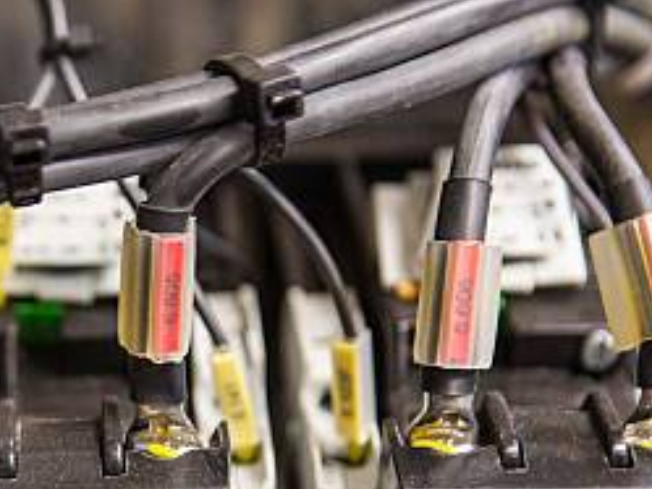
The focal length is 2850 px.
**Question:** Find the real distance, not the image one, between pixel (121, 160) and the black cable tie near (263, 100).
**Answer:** 0.9 in.

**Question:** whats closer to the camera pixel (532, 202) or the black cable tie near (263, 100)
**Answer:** The black cable tie near (263, 100).

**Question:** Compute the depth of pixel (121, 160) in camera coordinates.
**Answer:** 17.5 in.

